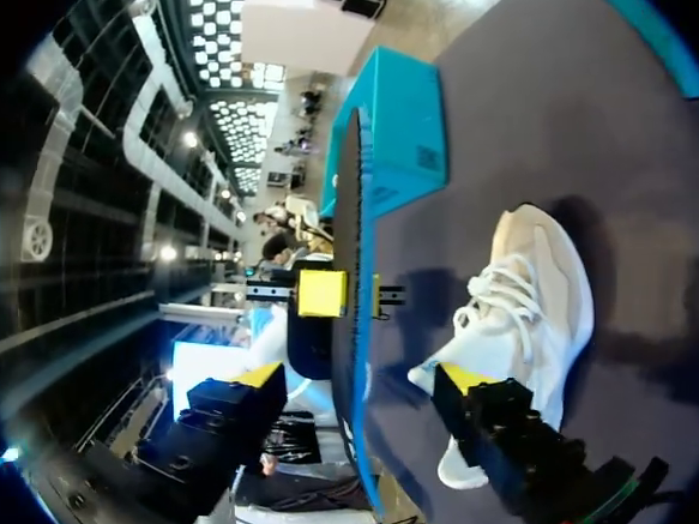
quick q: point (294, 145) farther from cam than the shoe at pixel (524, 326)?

yes

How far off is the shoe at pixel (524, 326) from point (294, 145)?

The vector from point (294, 145) to the shoe at pixel (524, 326) has a length of 7.38 m.

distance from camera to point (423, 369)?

The estimated depth of point (423, 369) from the camera is 0.17 m.

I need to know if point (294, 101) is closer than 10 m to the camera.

yes

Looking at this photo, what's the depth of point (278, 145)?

Judging by eye, point (278, 145) is 6.60 m from the camera.

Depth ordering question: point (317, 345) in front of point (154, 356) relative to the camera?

yes

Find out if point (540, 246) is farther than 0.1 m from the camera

yes

